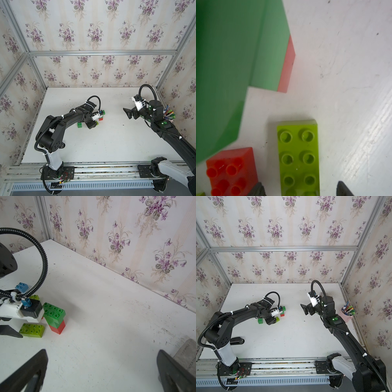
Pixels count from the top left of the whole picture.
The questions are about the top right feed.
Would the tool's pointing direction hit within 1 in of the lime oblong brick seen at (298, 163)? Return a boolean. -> True
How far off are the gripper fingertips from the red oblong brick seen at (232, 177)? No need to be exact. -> My estimate: 2 in.
